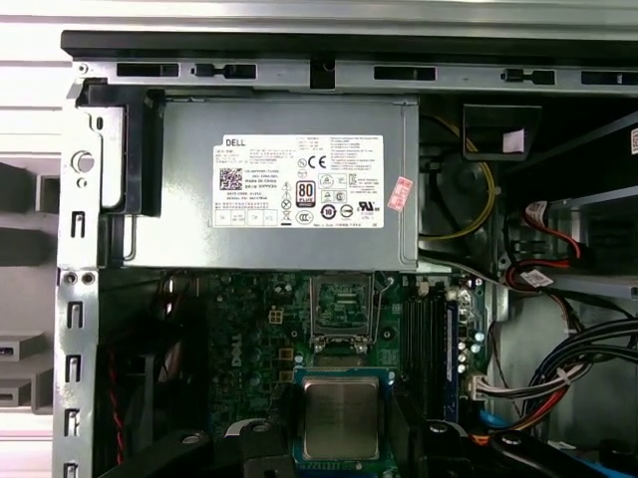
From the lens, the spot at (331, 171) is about 18.0 cm away.
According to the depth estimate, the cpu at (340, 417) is 15.4 cm from the camera.
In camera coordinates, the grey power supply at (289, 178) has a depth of 17.9 cm.
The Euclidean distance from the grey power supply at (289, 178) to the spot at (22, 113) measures 30.4 cm.
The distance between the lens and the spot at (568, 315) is 28.6 cm.
